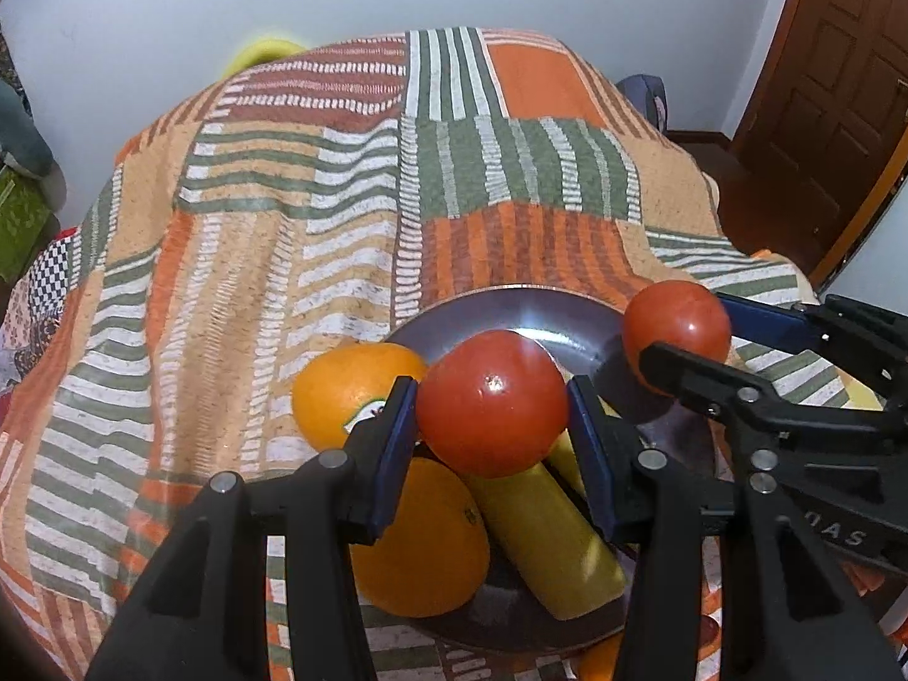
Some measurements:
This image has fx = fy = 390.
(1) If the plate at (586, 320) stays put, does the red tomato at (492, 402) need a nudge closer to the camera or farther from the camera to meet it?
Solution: farther
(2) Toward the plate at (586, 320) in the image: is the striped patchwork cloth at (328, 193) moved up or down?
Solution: down
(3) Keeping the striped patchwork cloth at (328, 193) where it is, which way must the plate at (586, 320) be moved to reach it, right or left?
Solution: left
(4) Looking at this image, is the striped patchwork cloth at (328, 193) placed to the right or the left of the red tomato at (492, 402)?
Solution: left
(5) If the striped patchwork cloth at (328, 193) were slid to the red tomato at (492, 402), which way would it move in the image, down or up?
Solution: down
